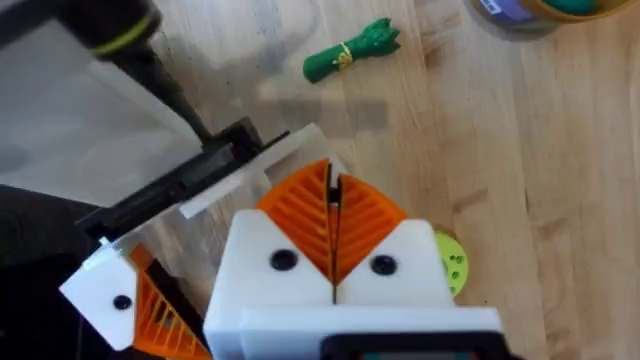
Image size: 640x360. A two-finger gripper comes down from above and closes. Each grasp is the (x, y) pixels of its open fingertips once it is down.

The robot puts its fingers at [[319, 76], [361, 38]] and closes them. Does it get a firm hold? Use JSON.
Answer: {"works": false, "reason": "too_narrow"}

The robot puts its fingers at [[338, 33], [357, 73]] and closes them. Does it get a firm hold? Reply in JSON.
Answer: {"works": true}

